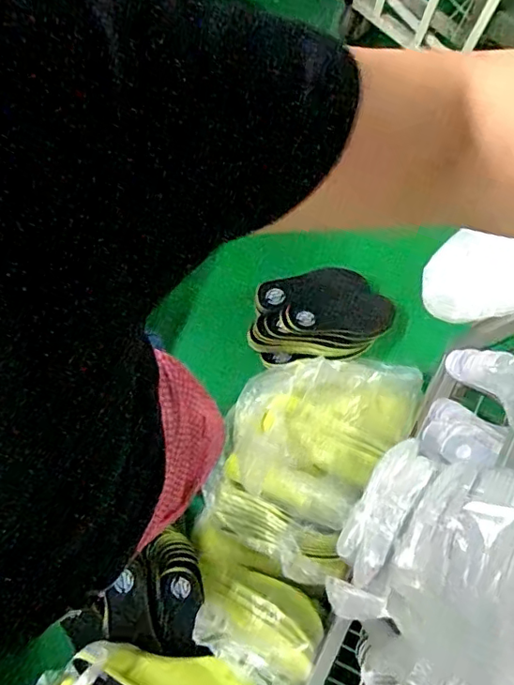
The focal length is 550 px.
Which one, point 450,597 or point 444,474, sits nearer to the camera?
point 450,597

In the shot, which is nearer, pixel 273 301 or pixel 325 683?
pixel 325 683

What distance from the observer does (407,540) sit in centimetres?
85.0

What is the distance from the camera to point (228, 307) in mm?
1308

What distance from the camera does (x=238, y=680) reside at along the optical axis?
40.28 inches

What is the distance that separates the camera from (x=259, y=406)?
109.5 cm

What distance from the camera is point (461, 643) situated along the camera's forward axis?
0.50m

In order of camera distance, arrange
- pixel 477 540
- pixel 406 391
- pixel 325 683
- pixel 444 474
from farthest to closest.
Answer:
pixel 406 391 > pixel 325 683 > pixel 444 474 > pixel 477 540

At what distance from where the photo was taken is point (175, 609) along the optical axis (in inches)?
39.58

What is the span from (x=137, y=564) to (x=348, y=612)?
508 millimetres

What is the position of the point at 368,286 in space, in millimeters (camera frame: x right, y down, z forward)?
(257, -129, 1264)

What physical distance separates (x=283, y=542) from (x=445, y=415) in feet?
1.32

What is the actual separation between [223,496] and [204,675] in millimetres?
326

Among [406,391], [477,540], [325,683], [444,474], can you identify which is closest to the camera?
[477,540]

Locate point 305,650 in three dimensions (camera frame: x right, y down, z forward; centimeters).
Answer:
(9.0, 57.2, 101.5)

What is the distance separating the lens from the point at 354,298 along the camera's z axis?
1.27 metres

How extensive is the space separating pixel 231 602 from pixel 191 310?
25.27 inches

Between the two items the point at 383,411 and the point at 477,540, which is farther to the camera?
the point at 383,411

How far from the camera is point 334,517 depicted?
3.386 feet

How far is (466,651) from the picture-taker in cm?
49.5

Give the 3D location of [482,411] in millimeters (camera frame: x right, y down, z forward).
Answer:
(438, 134, 1062)

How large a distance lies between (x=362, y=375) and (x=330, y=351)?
114 mm

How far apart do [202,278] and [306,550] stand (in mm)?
651
